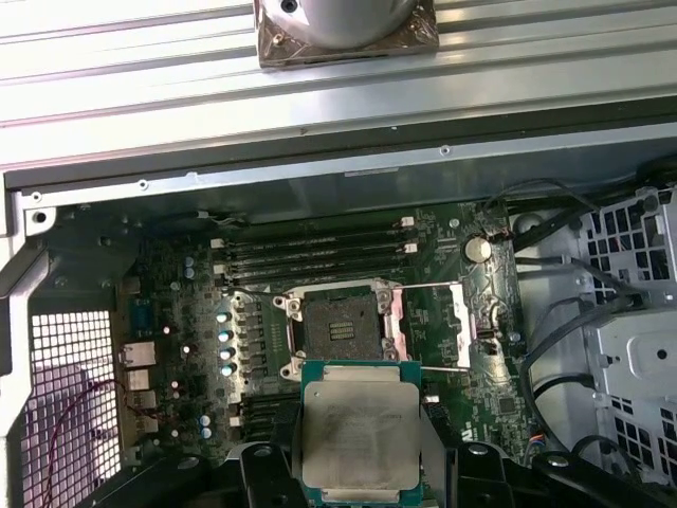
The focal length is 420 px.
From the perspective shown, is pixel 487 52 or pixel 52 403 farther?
pixel 487 52

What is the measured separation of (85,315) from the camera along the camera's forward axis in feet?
0.889

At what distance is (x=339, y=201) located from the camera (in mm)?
293

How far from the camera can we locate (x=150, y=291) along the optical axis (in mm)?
334

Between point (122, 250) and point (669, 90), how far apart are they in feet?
1.457

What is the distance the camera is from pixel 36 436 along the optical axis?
217mm

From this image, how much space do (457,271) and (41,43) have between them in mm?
411

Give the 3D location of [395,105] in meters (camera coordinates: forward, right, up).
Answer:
(0.365, 0.052, 0.134)

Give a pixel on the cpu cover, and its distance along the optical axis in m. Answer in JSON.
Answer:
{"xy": [462, 325], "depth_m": 0.329}

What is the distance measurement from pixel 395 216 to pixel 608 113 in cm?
16.8

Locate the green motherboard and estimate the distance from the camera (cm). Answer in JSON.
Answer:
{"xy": [180, 319], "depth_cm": 33.3}

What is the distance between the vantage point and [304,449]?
0.154 meters

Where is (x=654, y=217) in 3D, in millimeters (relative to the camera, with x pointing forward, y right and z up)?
(263, 202, 26)

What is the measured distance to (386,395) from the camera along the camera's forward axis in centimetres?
15.5

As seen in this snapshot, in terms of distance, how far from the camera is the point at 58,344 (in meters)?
0.243

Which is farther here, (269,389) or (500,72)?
(500,72)

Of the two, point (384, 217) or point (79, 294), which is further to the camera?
point (384, 217)

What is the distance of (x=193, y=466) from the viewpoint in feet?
0.335

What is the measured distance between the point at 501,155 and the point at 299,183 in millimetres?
108
